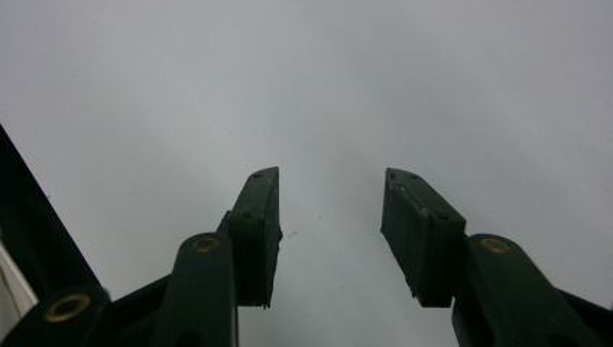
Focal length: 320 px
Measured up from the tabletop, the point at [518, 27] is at 0.000 m.
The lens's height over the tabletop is 0.186 m.
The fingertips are 0.074 m off the tabletop.
